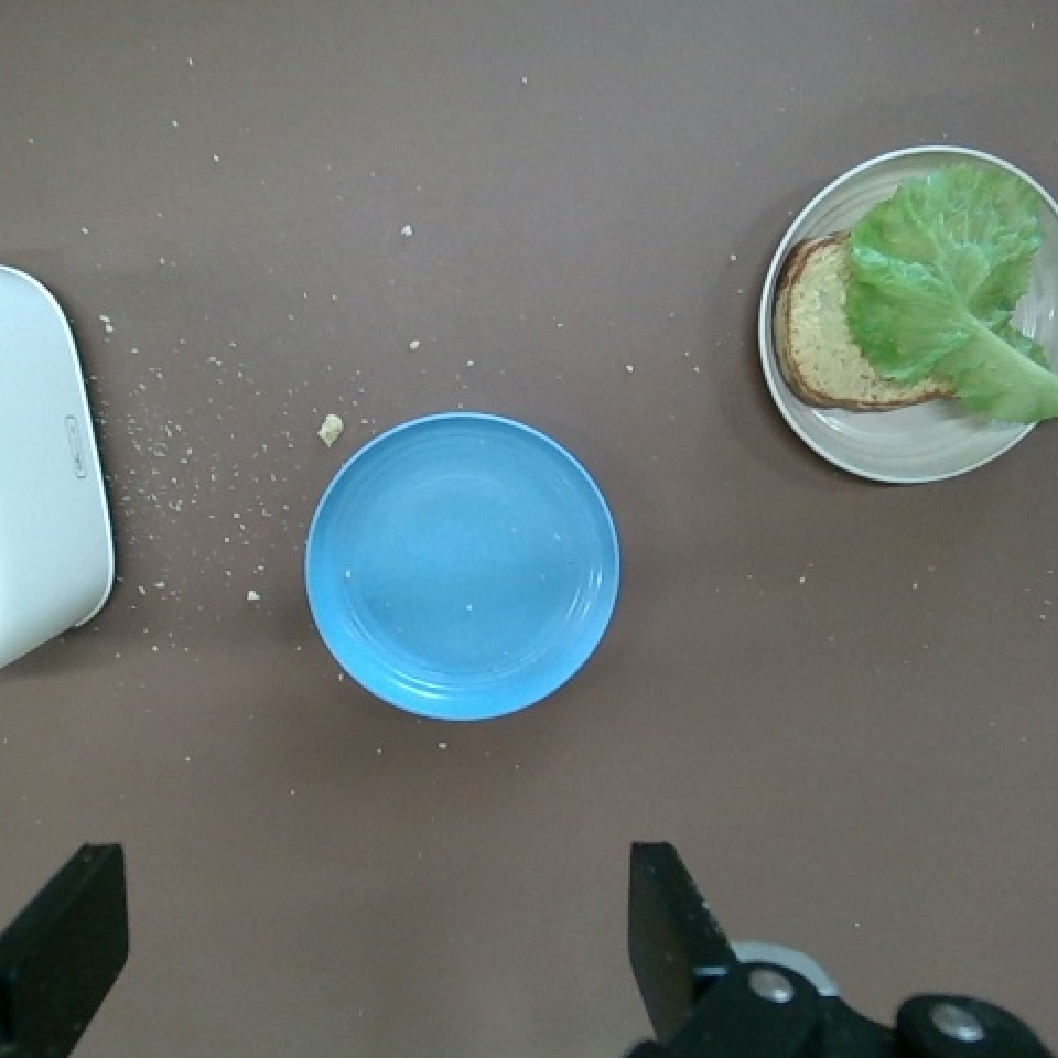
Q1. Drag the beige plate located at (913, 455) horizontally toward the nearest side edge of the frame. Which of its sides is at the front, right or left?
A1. right

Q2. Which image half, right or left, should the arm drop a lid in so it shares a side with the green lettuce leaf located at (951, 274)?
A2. right

